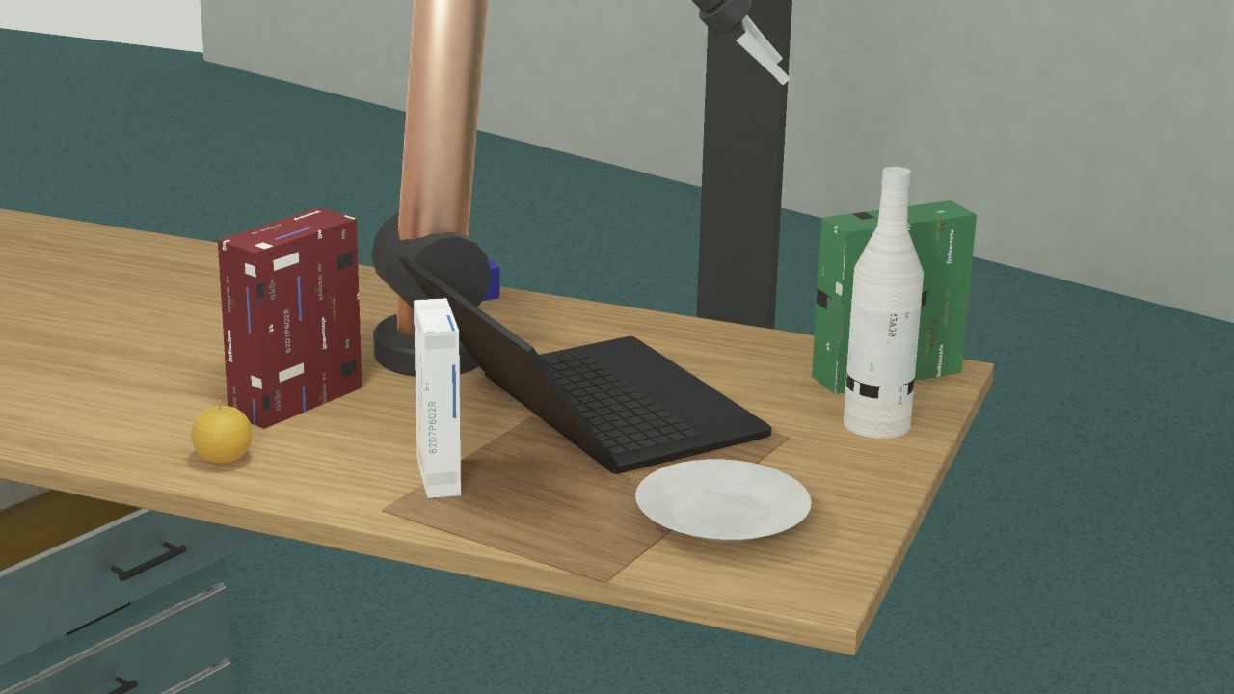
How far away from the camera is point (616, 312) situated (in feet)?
8.340

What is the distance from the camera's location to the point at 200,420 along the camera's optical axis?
209.2 cm

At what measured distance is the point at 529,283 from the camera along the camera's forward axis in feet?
17.311

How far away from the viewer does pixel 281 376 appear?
2.196 metres

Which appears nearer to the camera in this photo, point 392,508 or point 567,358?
point 392,508

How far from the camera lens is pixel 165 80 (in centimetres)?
709.9

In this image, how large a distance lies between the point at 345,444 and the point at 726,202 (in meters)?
1.457

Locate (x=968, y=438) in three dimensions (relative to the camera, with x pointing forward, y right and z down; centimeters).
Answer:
(443.4, 79.1, 20.5)

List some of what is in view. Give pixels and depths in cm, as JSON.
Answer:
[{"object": "box", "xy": [290, 315], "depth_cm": 218.2}]

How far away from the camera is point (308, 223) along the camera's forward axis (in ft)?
7.237

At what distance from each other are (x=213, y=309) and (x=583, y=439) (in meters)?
0.656

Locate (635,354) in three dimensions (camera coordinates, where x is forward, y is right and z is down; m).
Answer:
(2.381, 0.023, 0.009)

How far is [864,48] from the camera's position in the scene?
5569 mm

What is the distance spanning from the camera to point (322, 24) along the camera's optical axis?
22.699ft

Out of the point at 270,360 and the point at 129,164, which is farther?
the point at 129,164

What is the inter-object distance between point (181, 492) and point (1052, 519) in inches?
96.33

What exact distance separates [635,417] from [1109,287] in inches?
132.87

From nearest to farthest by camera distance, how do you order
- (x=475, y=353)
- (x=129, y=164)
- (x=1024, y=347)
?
1. (x=475, y=353)
2. (x=1024, y=347)
3. (x=129, y=164)
